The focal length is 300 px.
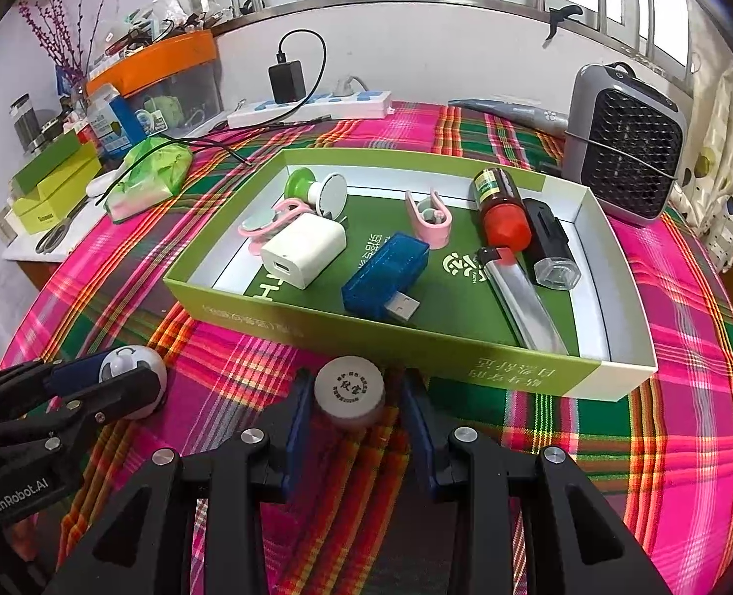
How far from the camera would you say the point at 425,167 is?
199mm

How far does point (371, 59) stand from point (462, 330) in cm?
56.4

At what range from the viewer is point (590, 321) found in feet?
0.449

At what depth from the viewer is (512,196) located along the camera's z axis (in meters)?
0.161

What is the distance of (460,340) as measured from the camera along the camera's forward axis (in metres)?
0.100

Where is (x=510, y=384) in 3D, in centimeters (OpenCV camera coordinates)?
(6.2, 3.7, 11.5)

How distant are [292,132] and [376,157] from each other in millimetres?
216

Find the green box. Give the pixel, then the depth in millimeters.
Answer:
(406, 339), 107 millimeters

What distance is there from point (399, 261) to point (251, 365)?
90 mm

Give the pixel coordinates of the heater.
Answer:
(623, 144)

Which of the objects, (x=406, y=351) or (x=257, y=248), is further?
(x=257, y=248)

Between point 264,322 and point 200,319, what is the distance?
0.174ft

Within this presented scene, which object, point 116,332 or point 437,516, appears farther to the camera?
point 116,332

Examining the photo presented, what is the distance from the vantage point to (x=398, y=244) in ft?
0.526

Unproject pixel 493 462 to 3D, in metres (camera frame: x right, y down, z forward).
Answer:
(0.033, 0.043, 0.065)

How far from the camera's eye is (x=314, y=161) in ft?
0.714

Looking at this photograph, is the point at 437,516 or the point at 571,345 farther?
the point at 571,345

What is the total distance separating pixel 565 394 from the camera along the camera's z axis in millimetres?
112

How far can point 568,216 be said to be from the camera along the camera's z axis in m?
0.188

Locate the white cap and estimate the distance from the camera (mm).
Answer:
(350, 392), 108 mm
